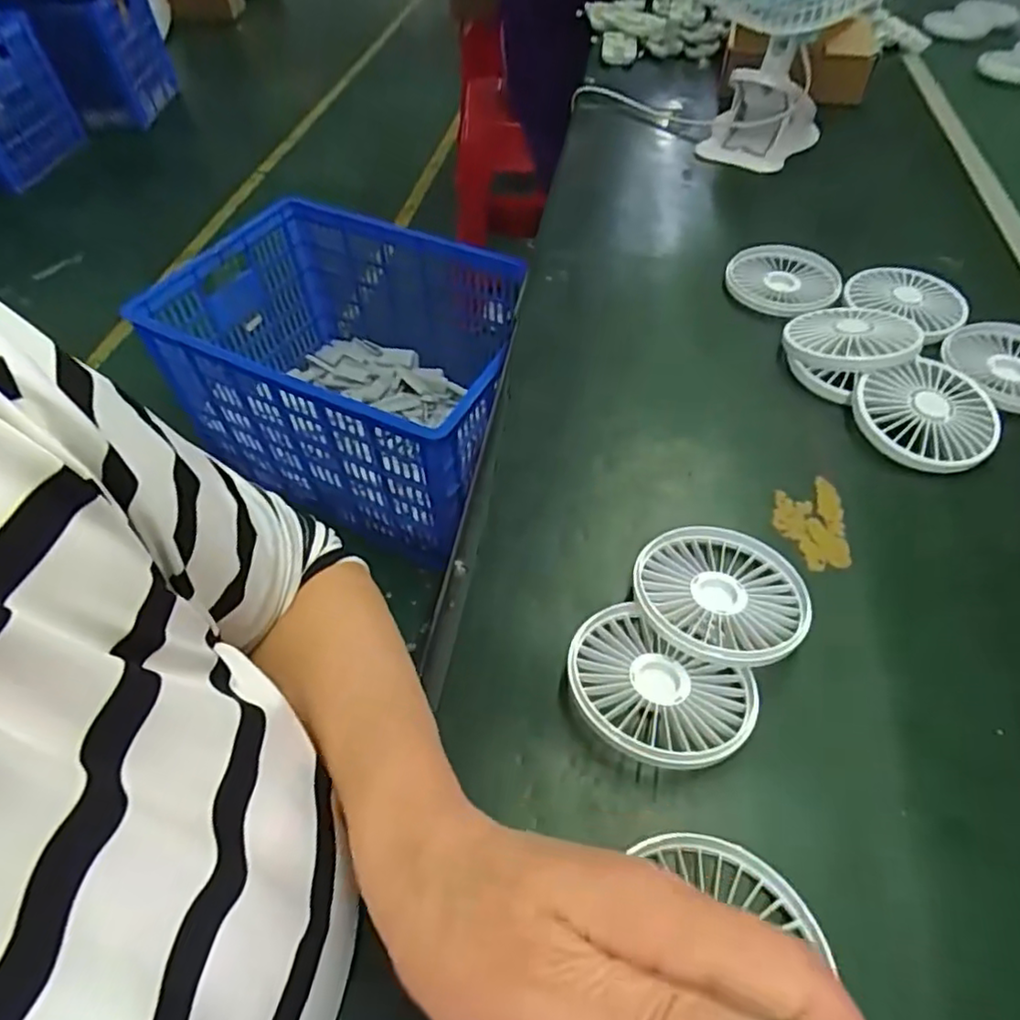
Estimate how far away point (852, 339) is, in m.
0.458
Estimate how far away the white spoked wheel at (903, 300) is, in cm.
50.3
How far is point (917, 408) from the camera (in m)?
0.407
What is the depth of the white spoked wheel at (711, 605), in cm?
33.5
